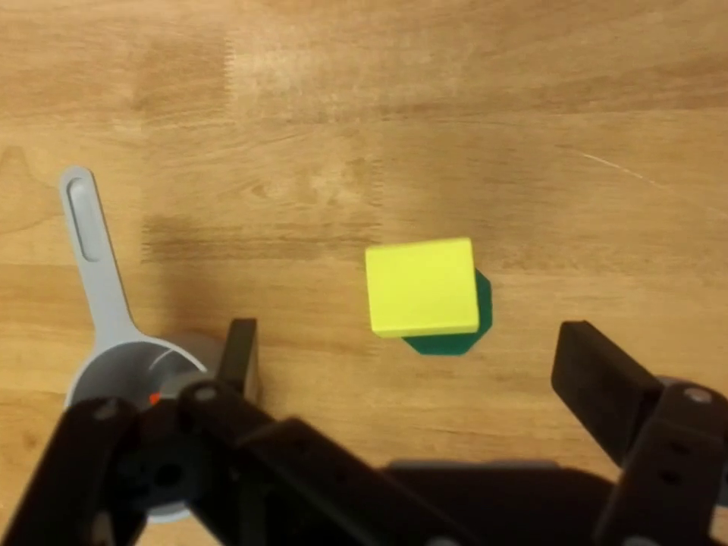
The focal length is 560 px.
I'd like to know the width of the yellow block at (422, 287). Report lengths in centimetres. 3.3 cm
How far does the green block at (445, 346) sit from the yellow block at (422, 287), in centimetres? 3.7 cm
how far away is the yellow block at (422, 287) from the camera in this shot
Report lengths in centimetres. 17.8 cm
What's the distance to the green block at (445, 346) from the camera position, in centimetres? 20.4 cm
